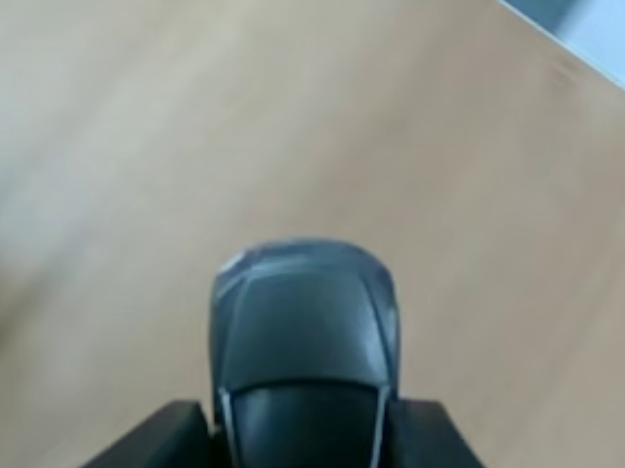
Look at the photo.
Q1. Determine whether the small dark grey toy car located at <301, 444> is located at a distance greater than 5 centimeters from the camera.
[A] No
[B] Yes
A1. [B]

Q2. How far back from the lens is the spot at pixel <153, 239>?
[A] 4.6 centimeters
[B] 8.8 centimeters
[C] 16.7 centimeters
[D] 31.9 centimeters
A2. [D]

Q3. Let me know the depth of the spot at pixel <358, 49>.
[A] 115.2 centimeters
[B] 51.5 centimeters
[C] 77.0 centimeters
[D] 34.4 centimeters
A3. [D]

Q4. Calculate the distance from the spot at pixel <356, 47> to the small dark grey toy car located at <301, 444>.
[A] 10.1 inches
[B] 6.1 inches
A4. [A]

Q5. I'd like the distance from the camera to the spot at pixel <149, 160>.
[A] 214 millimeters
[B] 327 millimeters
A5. [B]

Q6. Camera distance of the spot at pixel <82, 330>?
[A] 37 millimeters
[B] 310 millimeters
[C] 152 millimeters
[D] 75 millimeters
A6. [B]

